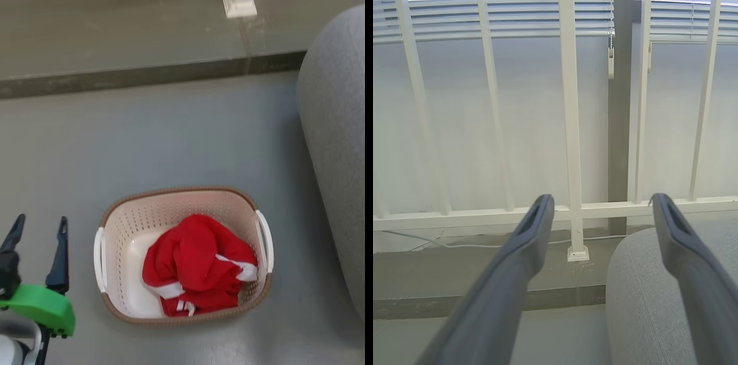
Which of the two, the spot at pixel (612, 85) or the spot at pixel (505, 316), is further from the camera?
In terms of distance to the camera, between the spot at pixel (612, 85) and the spot at pixel (505, 316) the larger belongs to the spot at pixel (612, 85).

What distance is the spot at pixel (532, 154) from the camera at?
The camera is separated from the spot at pixel (532, 154) by 98.4 cm.

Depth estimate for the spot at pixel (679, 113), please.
The image puts the spot at pixel (679, 113) at a depth of 89.9 cm.

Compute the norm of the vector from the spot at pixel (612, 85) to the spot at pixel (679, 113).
The straight-line distance between the spot at pixel (612, 85) and the spot at pixel (679, 113) is 30.0 cm.

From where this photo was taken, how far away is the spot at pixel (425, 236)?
The camera's distance to the spot at pixel (425, 236) comes out to 103.8 cm.

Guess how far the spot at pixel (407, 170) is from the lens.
The z-distance from the camera to the spot at pixel (407, 170) is 102.8 cm.

